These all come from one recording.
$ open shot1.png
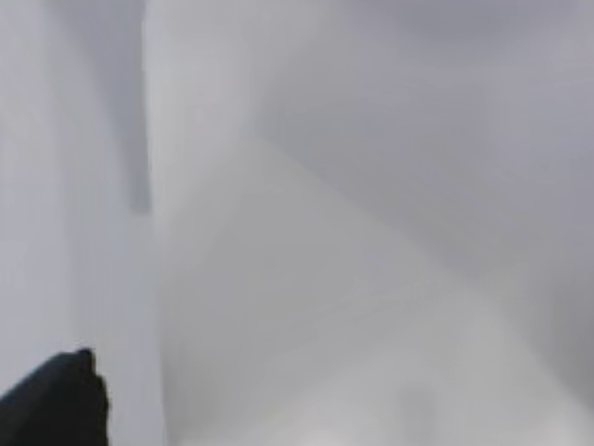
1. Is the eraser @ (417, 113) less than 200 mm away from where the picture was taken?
Yep.
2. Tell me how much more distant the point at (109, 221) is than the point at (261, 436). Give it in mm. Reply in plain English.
Behind the point at (261, 436), at a greater camera distance, sits the point at (109, 221), by 31 mm.
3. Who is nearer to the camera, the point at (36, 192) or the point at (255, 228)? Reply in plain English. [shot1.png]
Looking at the point at (36, 192) and the point at (255, 228), what sits nearer the lens is the point at (255, 228).
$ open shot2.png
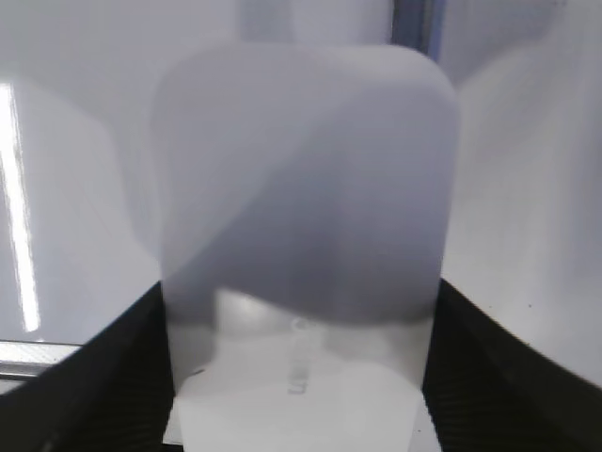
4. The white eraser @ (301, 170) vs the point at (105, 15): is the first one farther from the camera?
Nope.
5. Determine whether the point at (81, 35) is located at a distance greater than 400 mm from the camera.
Nope.
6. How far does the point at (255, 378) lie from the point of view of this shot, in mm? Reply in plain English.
The distance from the camera to the point at (255, 378) is 109 mm.
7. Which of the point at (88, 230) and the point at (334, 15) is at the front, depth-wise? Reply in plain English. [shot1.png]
Of the point at (334, 15) and the point at (88, 230), the one nearer the lens is the point at (334, 15).
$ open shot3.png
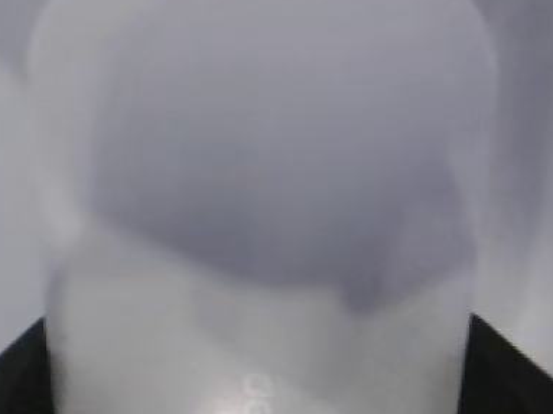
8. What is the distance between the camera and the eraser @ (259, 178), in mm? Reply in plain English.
Relative to the camera, the eraser @ (259, 178) sits at a depth of 95 mm.
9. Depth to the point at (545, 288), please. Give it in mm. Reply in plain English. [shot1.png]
The point at (545, 288) appears at a camera distance of 119 mm.
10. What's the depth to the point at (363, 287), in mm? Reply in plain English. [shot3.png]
The estimated depth of the point at (363, 287) from the camera is 100 mm.
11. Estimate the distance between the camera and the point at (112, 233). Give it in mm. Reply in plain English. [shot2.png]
Along the camera's viewing axis, the point at (112, 233) is 199 mm out.
